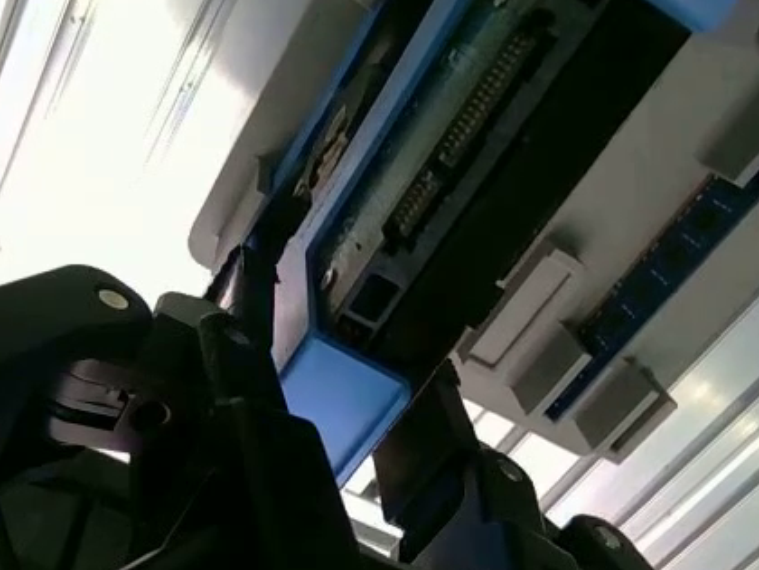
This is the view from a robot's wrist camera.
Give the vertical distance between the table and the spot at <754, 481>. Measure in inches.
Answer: 0.0 inches
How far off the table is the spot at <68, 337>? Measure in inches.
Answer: 7.3 inches
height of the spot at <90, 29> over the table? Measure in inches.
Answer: 0.0 inches
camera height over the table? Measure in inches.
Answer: 10.6 inches
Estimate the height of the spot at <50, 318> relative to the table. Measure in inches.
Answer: 7.2 inches
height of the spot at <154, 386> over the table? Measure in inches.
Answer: 7.1 inches
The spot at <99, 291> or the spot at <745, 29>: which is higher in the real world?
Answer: The spot at <99, 291>
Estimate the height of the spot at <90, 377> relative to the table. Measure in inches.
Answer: 7.2 inches
